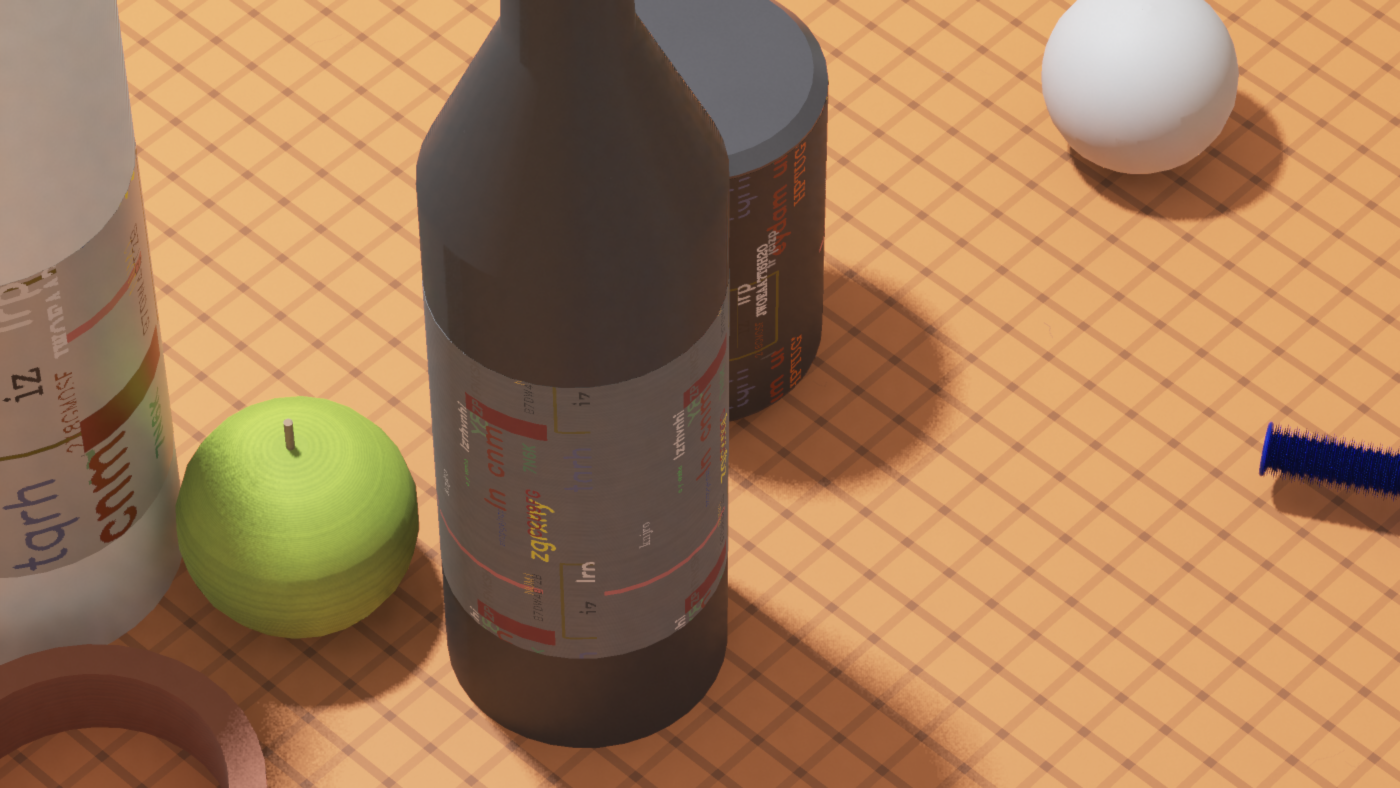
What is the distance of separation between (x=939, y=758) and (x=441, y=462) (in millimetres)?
161

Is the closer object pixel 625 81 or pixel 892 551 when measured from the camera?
pixel 625 81

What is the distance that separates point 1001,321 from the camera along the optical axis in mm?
1424

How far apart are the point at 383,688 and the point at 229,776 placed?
0.208 feet

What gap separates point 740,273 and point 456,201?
173mm

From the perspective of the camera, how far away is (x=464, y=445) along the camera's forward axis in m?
1.251

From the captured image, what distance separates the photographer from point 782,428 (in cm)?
140.0

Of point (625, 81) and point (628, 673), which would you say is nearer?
point (625, 81)

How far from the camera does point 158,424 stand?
51.95 inches

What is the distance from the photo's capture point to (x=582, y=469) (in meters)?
1.239

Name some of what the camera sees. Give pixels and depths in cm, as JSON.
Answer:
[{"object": "ball", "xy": [1140, 81], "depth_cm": 141.8}]

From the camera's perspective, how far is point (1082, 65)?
1.425 meters

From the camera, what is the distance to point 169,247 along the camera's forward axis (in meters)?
1.443

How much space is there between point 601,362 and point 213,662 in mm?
194

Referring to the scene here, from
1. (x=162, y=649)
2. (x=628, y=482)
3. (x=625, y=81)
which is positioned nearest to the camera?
(x=625, y=81)

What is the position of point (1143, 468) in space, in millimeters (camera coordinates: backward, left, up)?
(-1390, -123, -21)

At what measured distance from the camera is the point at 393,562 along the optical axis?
4.353 ft

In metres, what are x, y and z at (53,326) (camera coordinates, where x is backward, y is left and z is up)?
(-1.249, 0.161, 0.017)
